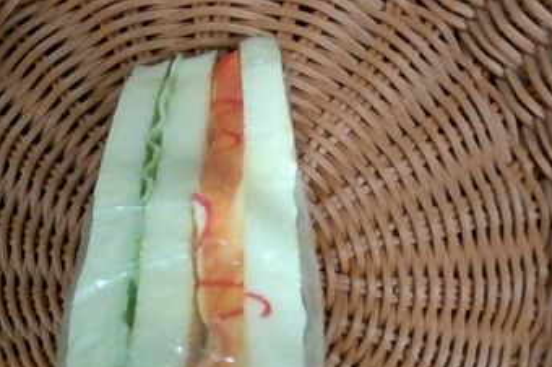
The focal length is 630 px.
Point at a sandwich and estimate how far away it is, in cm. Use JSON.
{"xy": [192, 353], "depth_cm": 12.7}
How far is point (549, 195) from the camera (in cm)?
20.2
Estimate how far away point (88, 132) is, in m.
0.212
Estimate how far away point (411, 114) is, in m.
0.202
